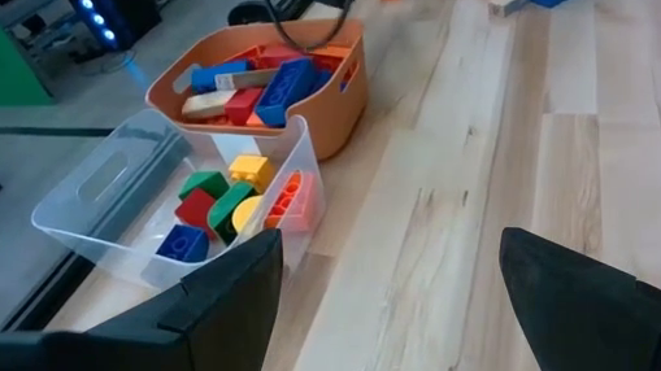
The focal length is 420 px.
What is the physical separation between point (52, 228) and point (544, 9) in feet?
1.78

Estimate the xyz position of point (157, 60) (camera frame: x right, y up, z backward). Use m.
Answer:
(-1.305, 0.951, -3.221)

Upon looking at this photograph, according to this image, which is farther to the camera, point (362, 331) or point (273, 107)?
point (273, 107)

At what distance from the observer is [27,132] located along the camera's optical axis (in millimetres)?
2945

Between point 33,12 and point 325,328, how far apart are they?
383.7 centimetres

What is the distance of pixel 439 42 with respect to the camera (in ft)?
1.61

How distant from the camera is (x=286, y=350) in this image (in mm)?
283

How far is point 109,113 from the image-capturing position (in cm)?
279.8

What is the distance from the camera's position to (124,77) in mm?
3158

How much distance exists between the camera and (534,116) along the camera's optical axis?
1.193ft

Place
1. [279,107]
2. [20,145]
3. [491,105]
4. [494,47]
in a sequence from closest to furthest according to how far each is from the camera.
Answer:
[279,107], [491,105], [494,47], [20,145]

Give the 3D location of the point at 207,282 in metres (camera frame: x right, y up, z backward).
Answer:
(-0.022, -0.017, -0.076)

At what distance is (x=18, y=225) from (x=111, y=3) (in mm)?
2056

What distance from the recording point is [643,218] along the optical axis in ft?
0.89

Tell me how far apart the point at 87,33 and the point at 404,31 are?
4.03 metres

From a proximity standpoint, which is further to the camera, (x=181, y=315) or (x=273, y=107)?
(x=273, y=107)

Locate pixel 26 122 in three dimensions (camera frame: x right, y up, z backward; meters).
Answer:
(-2.163, 0.451, -3.075)

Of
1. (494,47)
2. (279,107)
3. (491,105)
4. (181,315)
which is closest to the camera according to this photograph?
(181,315)

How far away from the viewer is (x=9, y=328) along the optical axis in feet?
1.15

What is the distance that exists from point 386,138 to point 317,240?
0.12 m

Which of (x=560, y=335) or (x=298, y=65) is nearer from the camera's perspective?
(x=560, y=335)

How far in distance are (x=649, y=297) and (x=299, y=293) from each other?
263 mm

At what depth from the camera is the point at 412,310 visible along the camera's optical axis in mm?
276
